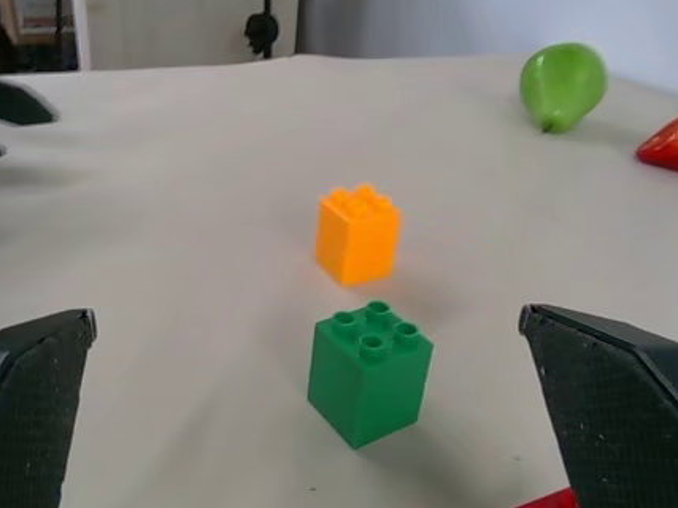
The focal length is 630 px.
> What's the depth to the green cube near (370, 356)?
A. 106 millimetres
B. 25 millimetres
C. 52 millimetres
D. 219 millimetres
D
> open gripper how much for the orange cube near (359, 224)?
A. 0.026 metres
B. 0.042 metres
B
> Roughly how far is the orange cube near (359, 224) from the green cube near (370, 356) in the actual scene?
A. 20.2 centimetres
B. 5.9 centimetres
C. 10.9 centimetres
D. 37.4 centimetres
C
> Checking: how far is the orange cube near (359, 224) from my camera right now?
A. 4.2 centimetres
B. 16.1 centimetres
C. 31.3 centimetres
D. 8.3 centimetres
C
